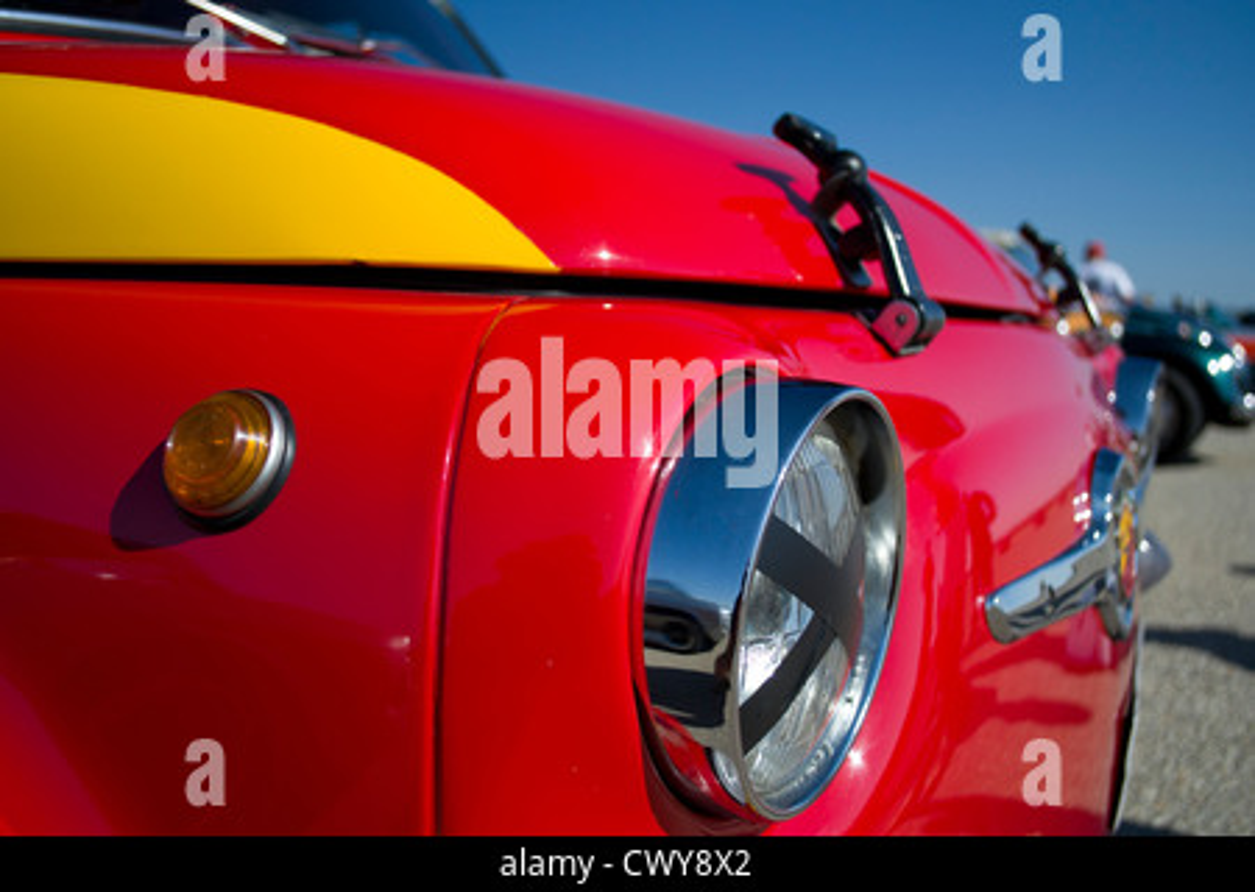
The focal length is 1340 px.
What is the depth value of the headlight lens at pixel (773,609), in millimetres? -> I'd estimate 529 millimetres.
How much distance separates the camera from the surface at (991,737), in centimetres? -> Close to 64.2 centimetres.
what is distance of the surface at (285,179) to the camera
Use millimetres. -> The camera is 534 millimetres from the surface at (285,179).
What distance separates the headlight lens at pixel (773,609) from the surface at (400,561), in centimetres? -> About 15.1 centimetres, straight-line.
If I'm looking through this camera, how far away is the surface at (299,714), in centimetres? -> It's 47.3 centimetres away.
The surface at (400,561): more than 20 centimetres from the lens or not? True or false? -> true
